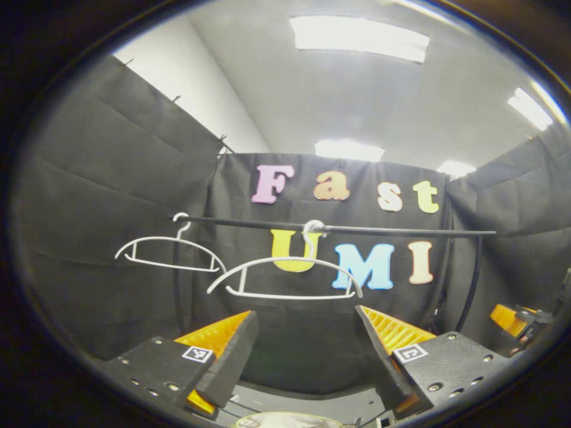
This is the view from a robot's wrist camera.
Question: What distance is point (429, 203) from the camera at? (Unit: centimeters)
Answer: 91.8 cm

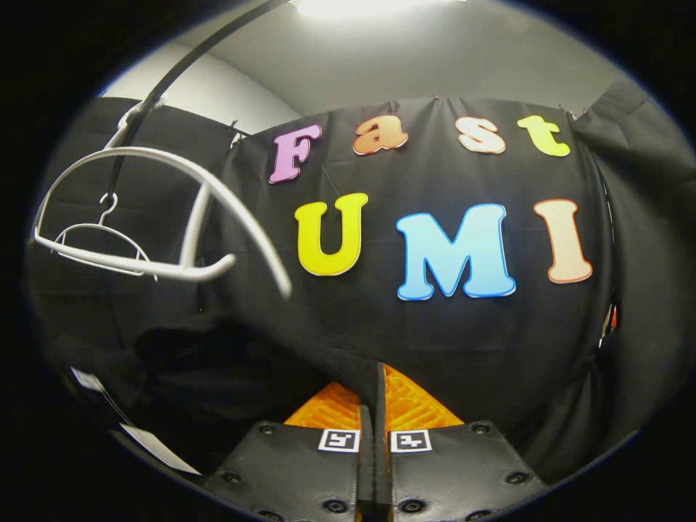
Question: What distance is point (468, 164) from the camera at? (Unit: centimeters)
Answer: 66.4 cm

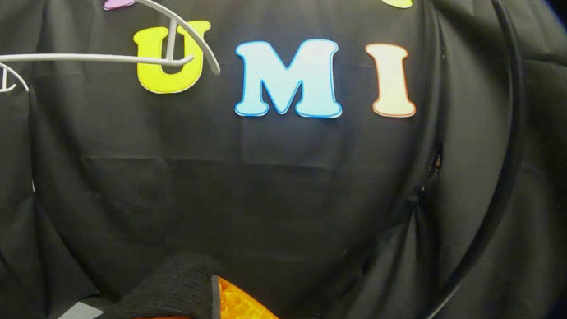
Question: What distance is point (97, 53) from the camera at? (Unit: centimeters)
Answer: 77.5 cm

